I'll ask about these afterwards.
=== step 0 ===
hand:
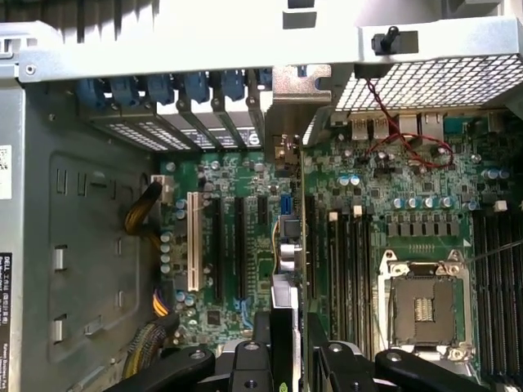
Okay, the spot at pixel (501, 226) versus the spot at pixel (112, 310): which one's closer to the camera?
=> The spot at pixel (112, 310)
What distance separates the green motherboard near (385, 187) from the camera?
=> 28.3 cm
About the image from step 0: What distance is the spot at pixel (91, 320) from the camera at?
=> 20.2 cm
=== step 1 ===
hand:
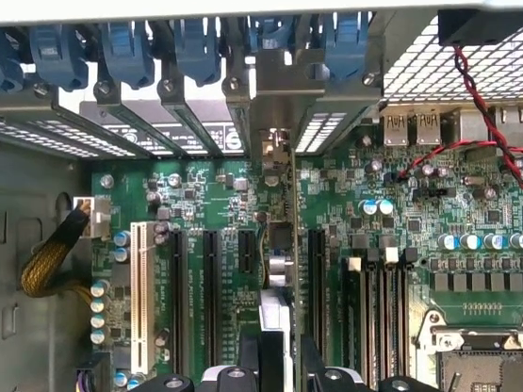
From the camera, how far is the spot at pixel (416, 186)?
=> 22.1 cm
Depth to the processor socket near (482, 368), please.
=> 21.4 cm
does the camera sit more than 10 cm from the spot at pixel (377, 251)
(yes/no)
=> Yes
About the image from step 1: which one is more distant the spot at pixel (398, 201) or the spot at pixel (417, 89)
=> The spot at pixel (398, 201)
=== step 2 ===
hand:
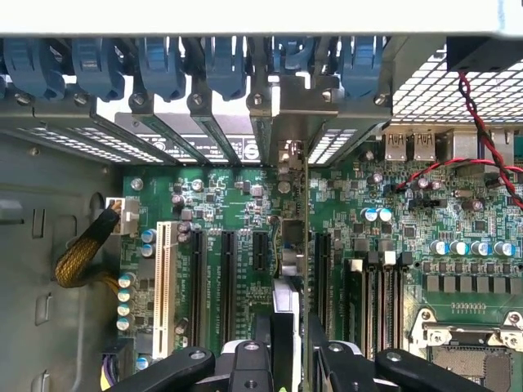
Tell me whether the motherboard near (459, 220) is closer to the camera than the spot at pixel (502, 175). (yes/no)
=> No
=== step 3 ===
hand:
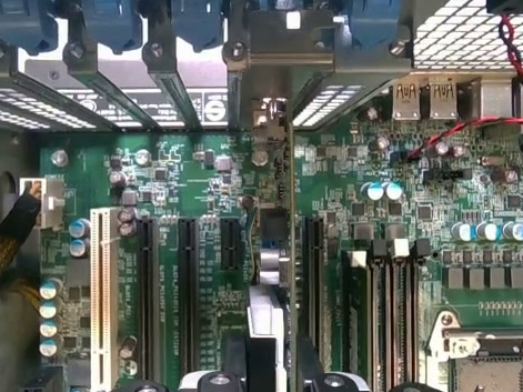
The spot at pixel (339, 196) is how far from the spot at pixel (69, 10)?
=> 15.5 cm
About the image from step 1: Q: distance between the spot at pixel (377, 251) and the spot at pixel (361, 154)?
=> 5.8 cm
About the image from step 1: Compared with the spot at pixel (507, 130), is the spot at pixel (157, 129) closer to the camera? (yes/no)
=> Yes
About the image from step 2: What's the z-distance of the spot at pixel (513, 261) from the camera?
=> 20.8 cm
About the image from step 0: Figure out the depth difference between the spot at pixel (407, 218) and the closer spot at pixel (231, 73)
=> 10.9 cm
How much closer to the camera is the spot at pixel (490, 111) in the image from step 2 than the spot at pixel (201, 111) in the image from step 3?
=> 5.4 cm
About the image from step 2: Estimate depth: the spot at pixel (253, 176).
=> 21.8 cm
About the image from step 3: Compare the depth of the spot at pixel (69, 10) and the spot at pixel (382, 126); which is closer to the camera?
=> The spot at pixel (69, 10)
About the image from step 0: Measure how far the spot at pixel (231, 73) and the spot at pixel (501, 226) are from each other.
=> 25.5 cm
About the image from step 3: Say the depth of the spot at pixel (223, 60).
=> 11.2 cm
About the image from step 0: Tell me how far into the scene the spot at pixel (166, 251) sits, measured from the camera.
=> 28.8 cm
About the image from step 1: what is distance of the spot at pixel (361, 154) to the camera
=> 22.3 cm
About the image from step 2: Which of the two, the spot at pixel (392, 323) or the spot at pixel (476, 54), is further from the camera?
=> The spot at pixel (392, 323)
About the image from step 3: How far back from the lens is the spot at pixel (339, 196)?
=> 22.4 cm
